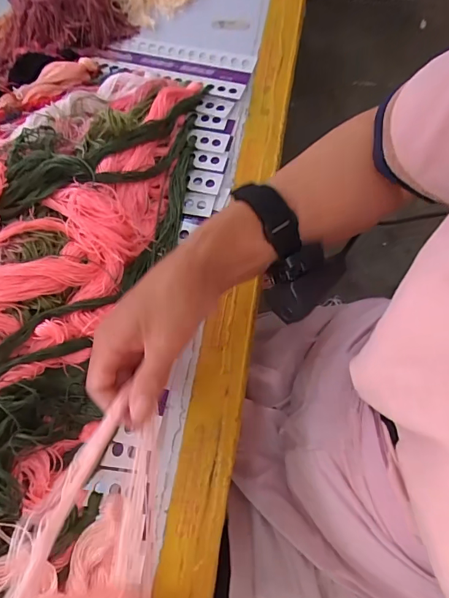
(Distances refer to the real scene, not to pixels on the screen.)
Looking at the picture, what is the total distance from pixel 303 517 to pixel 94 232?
0.334 meters

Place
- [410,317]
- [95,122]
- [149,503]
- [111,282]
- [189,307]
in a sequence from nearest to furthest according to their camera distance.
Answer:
[410,317]
[189,307]
[149,503]
[111,282]
[95,122]

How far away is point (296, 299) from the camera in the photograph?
0.319 metres

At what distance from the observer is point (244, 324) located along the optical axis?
388 mm

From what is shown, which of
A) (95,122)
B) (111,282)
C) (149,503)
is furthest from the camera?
(95,122)

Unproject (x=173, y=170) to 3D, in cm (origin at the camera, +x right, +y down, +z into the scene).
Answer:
(-5.9, -13.5, 44.7)

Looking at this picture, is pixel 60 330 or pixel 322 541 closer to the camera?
pixel 60 330

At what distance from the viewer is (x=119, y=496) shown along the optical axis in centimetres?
30.9

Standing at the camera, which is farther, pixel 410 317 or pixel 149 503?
pixel 149 503

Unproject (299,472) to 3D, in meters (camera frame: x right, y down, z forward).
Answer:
(0.069, 0.169, 0.390)

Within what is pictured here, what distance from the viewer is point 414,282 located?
25.4 cm

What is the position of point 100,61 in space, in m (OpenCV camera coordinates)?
(-0.160, -0.294, 0.523)

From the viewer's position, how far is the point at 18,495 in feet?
0.855

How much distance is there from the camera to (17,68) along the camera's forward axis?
1.665 ft

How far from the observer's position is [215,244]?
0.297m

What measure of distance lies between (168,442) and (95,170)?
0.273 meters

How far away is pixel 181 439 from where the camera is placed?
0.338 m

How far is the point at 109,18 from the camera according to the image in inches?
21.68

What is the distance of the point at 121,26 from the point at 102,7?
0.031 meters

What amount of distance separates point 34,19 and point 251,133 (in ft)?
1.016

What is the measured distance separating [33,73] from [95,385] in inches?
17.34

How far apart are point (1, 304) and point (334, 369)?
0.306 metres

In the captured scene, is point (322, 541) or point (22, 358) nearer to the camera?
point (22, 358)
